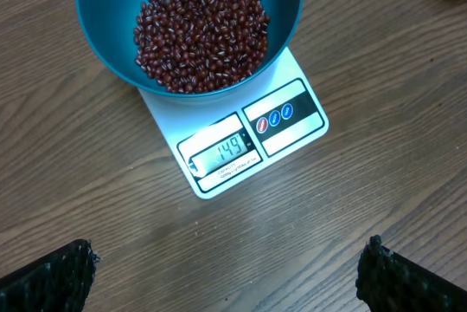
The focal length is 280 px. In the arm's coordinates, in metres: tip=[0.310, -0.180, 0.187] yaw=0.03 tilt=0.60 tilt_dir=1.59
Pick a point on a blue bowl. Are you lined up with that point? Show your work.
Blue bowl: pixel (101, 43)
Going straight down, the gripper lands at: (227, 216)
Offset right in the picture ≈ -0.097 m
Offset up in the picture ≈ 0.133 m
Picture right, in the arm's axes = (cos(yaw), sin(yaw)) = (cos(0.03), sin(0.03)) = (1.000, 0.030)
Picture up, in the arm's axes = (-sin(yaw), cos(yaw)) = (-0.030, 1.000)
Move = offset right × picture right + offset up × picture up = -0.097 × (1.000, 0.030) + 0.133 × (-0.030, 1.000) = (-0.101, 0.130) m
Target = tip + move = (0.310, -0.180) + (-0.101, 0.130) = (0.209, -0.050) m
Distance to move = √((-0.101)² + 0.130²) = 0.165 m
Lined up (within 0.02 m)? 0.165 ≥ 0.02, so no
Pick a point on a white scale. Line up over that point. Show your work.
White scale: pixel (300, 113)
Going straight down, the gripper lands at: (227, 216)
Offset right in the picture ≈ 0.071 m
Offset up in the picture ≈ 0.103 m
Picture right, in the arm's axes = (cos(yaw), sin(yaw)) = (cos(0.03), sin(0.03)) = (1.000, 0.030)
Picture up, in the arm's axes = (-sin(yaw), cos(yaw)) = (-0.030, 1.000)
Move = offset right × picture right + offset up × picture up = 0.071 × (1.000, 0.030) + 0.103 × (-0.030, 1.000) = (0.068, 0.105) m
Target = tip + move = (0.310, -0.180) + (0.068, 0.105) = (0.378, -0.075) m
Distance to move = √(0.068² + 0.105²) = 0.125 m
Lined up before moving (within 0.02 m)? 0.125 ≥ 0.02, so no
